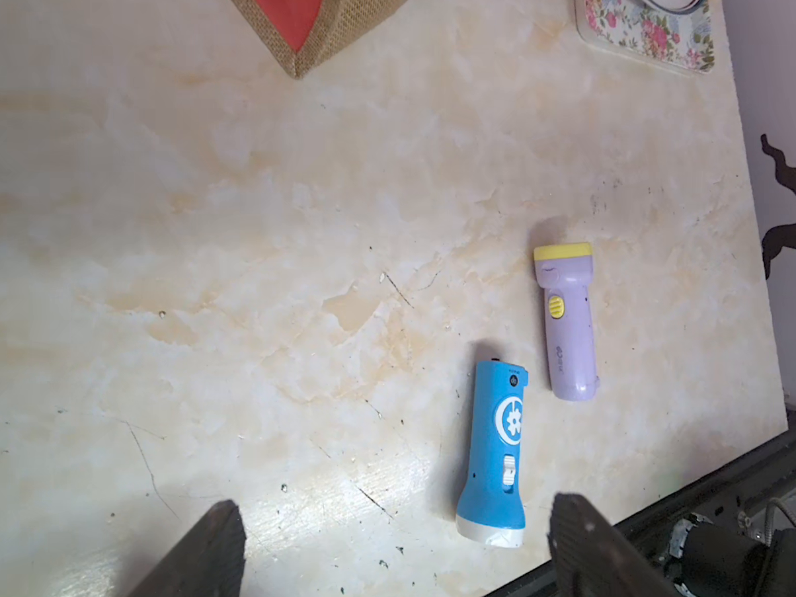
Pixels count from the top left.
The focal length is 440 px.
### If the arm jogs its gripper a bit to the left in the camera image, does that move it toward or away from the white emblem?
away from

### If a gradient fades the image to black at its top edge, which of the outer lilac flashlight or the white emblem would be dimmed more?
the outer lilac flashlight

